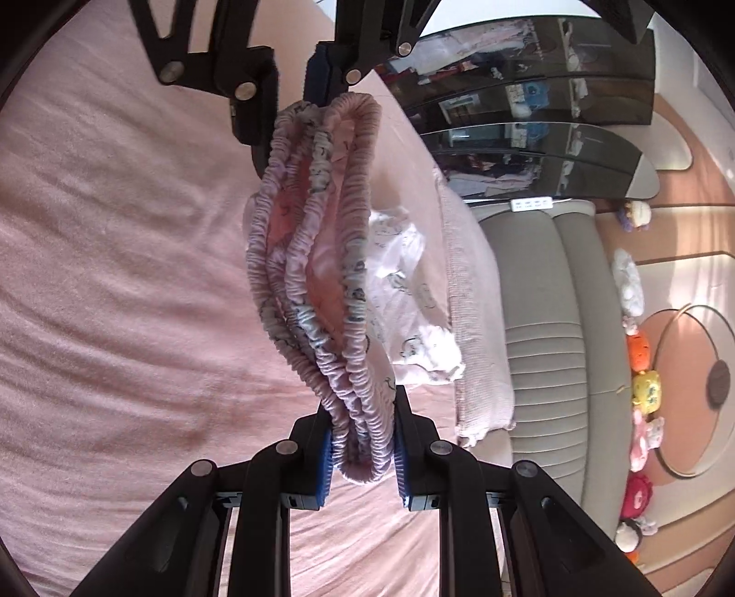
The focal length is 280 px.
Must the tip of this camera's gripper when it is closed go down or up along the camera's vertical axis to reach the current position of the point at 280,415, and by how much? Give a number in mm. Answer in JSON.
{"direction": "down", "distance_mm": 25}

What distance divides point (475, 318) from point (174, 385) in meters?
0.602

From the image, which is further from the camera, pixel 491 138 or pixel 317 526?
pixel 491 138

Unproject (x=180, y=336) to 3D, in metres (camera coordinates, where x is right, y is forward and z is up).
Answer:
(-0.090, 0.114, -0.009)

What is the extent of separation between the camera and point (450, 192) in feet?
2.309

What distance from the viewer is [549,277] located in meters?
0.853

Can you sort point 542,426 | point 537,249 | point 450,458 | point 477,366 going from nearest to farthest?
point 450,458 → point 477,366 → point 542,426 → point 537,249

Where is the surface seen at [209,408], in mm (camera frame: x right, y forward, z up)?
(-80, 121, -46)

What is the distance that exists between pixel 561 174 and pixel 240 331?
2.086 m

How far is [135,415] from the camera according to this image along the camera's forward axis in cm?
8.5

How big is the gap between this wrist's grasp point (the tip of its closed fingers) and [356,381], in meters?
0.055

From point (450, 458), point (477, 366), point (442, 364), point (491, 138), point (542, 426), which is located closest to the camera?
point (450, 458)

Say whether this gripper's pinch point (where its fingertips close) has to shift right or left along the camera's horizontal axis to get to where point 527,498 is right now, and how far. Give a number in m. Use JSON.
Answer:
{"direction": "right", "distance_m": 0.040}

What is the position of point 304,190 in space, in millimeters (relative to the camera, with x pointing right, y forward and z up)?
(-20, 81, 39)

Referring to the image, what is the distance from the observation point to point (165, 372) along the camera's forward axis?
103mm

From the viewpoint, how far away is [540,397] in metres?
0.763

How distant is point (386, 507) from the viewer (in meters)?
0.250

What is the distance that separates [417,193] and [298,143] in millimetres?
490

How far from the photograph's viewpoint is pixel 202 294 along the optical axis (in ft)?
0.418

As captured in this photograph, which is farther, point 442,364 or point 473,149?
point 473,149

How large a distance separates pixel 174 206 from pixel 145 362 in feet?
0.262

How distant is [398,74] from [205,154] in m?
1.552

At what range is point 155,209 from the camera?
10.4 cm

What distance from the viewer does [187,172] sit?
0.119m

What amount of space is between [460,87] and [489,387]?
4.929 feet

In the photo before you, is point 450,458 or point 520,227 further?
point 520,227

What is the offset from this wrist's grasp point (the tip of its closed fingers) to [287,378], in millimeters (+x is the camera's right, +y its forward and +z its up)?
(-53, 43, -3)
